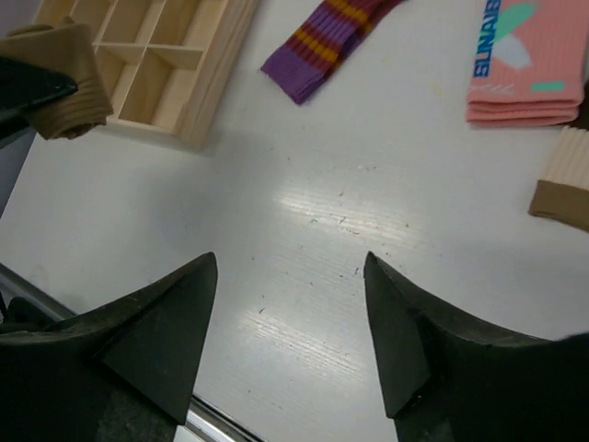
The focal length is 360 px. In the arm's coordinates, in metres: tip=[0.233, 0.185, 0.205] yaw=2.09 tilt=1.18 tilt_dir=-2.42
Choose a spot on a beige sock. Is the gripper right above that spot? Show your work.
Beige sock: pixel (561, 198)
Where the gripper would land: (395, 291)
Error right in the picture ≈ 0.134 m
Error up in the picture ≈ 0.066 m
Picture right, in the arm's axes = (cos(yaw), sin(yaw)) = (cos(2.09), sin(2.09)) = (-0.496, 0.868)
Picture up, in the arm's axes = (-sin(yaw), cos(yaw)) = (-0.868, -0.496)
Move = error right · picture right + error up · picture up = 0.134 · (-0.496, 0.868) + 0.066 · (-0.868, -0.496) = (-0.124, 0.084) m
Target = tip + move = (0.233, 0.185) + (-0.124, 0.084) = (0.109, 0.269) m
Distance to move = √((-0.124)² + 0.084²) = 0.150 m
Lined up (within 0.02 m)? 0.150 ≥ 0.02, so no
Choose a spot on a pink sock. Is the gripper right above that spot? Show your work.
Pink sock: pixel (526, 83)
Where the gripper would land: (395, 291)
Error right in the picture ≈ 0.122 m
Error up in the picture ≈ 0.164 m
Picture right, in the arm's axes = (cos(yaw), sin(yaw)) = (cos(2.09), sin(2.09)) = (-0.496, 0.868)
Picture up, in the arm's axes = (-sin(yaw), cos(yaw)) = (-0.868, -0.496)
Move = error right · picture right + error up · picture up = 0.122 · (-0.496, 0.868) + 0.164 · (-0.868, -0.496) = (-0.203, 0.025) m
Target = tip + move = (0.233, 0.185) + (-0.203, 0.025) = (0.030, 0.210) m
Distance to move = √((-0.203)² + 0.025²) = 0.205 m
Lined up (within 0.02 m)? 0.205 ≥ 0.02, so no
